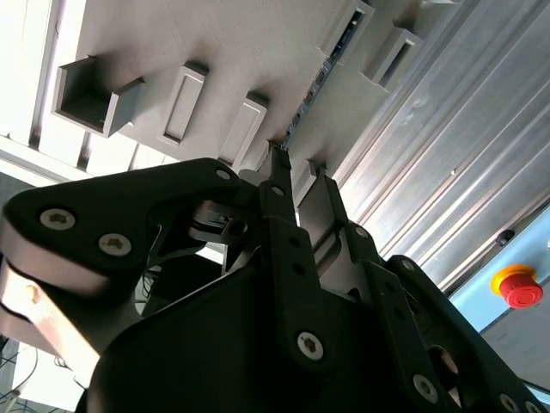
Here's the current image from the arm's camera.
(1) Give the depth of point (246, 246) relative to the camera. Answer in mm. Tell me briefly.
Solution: 110 mm from the camera.
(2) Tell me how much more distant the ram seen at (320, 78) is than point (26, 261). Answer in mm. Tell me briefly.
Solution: The ram seen at (320, 78) is 163 mm farther back.
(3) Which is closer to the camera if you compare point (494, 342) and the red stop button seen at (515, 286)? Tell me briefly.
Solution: The red stop button seen at (515, 286) is in front.
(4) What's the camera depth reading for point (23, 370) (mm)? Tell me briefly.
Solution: Approximately 1707 mm.
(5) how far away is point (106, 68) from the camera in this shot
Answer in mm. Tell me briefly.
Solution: Estimated at 238 mm.
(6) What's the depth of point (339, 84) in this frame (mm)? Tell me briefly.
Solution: The camera is 240 mm from point (339, 84).
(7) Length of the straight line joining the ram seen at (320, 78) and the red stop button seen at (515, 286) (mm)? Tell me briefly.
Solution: Close to 231 mm.
